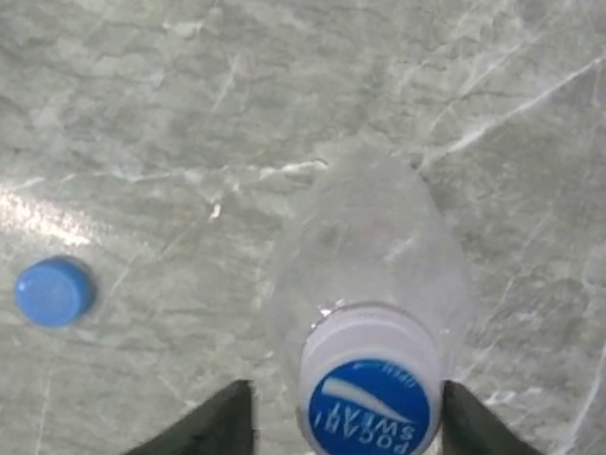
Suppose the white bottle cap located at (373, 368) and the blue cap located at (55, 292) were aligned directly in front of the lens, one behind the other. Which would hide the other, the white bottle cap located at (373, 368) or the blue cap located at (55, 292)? The white bottle cap
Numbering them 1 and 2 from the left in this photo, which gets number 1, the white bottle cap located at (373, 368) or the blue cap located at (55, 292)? The blue cap
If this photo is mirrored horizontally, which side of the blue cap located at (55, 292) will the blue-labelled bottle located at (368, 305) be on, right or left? Left
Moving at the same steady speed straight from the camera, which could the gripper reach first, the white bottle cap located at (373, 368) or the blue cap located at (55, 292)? The white bottle cap
